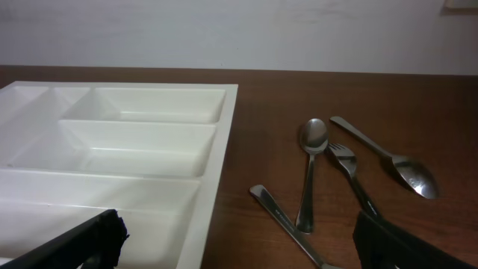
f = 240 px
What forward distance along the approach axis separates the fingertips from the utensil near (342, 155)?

approximately 24.3cm

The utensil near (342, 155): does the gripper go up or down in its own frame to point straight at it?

down

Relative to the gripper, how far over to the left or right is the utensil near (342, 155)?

right by 15.5cm

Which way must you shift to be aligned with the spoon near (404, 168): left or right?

right

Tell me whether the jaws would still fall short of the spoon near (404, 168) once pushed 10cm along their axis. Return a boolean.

true

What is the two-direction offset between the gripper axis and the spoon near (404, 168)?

right by 22.6cm and down by 10.7cm

